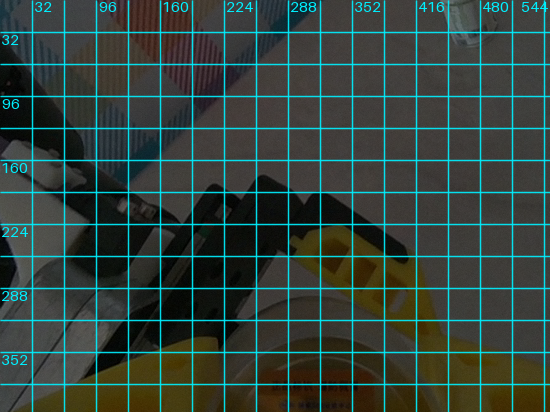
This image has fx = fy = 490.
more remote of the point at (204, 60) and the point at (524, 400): point at (204, 60)
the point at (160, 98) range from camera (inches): 29.5
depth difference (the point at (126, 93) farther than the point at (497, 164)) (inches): 10.9
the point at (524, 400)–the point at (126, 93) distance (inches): 28.6
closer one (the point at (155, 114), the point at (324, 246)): point at (324, 246)
